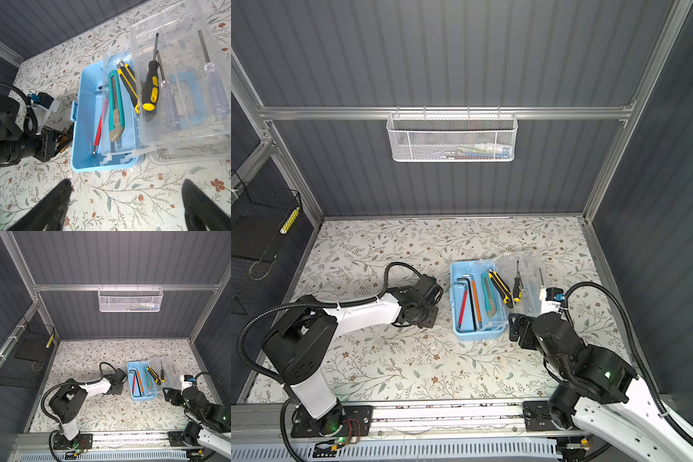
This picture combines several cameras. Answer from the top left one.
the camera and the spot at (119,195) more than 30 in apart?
no
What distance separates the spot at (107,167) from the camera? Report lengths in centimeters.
25 cm
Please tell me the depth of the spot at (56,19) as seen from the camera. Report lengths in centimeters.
61 cm
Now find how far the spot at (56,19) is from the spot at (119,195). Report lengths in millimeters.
714 mm
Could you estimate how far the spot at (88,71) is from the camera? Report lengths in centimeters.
39 cm
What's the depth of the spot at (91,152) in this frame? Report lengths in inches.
14 in
